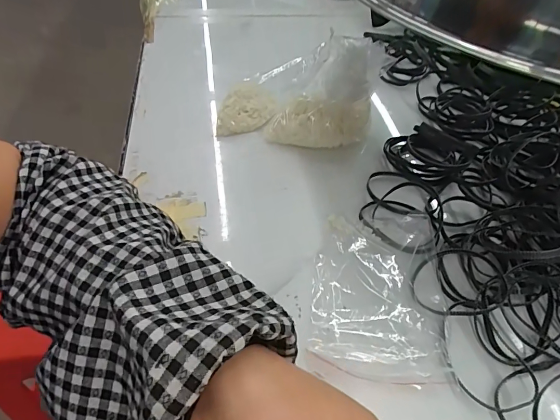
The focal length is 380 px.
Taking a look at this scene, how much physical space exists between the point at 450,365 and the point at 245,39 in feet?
1.70

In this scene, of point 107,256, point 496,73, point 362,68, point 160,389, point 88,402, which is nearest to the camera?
point 160,389

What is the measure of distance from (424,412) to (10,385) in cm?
62.7

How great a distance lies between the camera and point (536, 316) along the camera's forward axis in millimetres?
272

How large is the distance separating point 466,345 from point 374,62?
249 mm

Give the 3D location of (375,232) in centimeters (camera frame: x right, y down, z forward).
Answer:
(7.9, 1.9, 31.2)

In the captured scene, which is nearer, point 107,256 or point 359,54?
point 107,256

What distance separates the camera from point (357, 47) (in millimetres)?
336

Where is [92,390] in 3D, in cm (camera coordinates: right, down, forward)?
(-9.2, 8.9, 18.5)

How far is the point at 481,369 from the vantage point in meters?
0.24

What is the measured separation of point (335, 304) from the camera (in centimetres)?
25.2

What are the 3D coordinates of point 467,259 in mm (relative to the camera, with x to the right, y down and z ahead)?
(147, 39, 296)

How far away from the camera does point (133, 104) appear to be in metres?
0.44

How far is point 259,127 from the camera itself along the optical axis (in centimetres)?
39.8

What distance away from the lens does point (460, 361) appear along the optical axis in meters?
0.24

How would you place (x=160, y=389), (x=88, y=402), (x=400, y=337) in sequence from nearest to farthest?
(x=160, y=389) → (x=88, y=402) → (x=400, y=337)

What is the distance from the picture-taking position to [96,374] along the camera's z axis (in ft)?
0.61

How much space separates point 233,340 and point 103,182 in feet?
0.57

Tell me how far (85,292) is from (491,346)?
0.26 metres

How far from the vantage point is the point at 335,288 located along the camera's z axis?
0.26 meters

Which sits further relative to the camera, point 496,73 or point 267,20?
point 267,20

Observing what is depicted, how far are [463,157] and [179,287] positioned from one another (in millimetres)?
310

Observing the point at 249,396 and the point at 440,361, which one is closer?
the point at 249,396
